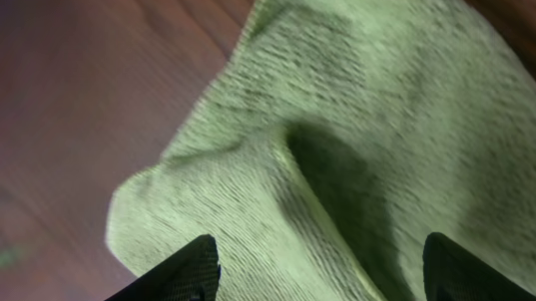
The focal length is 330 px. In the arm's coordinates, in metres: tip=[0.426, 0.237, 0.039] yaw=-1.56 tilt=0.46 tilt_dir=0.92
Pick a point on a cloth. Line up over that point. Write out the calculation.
Cloth: at (400, 113)
Spot straight below the gripper: (335, 234)
Gap right in the image ≈ 0.018 m
Gap up in the image ≈ 0.042 m
Image right, in the arm's axes = (cos(yaw), sin(yaw)) = (cos(-1.56), sin(-1.56)) = (0.011, -1.000)
Image up, in the arm's axes = (-sin(yaw), cos(yaw)) = (1.000, 0.011)
Move = gap right × image right + gap up × image up = 0.018 × (0.011, -1.000) + 0.042 × (1.000, 0.011) = (0.042, -0.018) m
Target = tip + move = (0.426, 0.237) + (0.042, -0.018) = (0.468, 0.219) m
Distance to move = √(0.042² + (-0.018)²) = 0.046 m
Lined up to begin with (within 0.02 m)? 0.046 ≥ 0.02, so no
